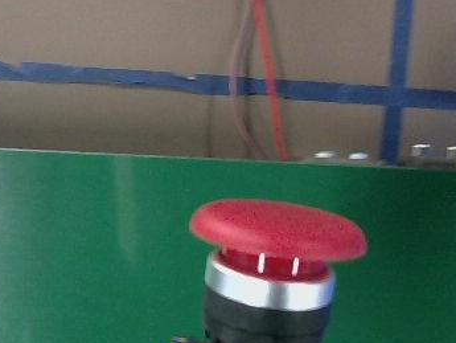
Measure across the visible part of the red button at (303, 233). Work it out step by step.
Physical size ~ 4.2 cm
Opposite edges: (191, 219), (365, 241)
Size in pixels = sqrt((365 - 191)**2 + (241 - 219)**2) = 175 px
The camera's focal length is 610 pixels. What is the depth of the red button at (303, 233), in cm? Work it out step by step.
Distance from the camera = focal length * physical size / size in pixels = 610 * 4.2 / 175 = 14.6 cm
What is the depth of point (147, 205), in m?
0.262
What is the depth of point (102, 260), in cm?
26.4
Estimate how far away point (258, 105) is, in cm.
32.9
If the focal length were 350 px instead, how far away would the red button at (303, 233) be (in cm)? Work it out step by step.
Distance from the camera = focal length * physical size / size in pixels = 350 * 4.2 / 175 = 8.4 cm
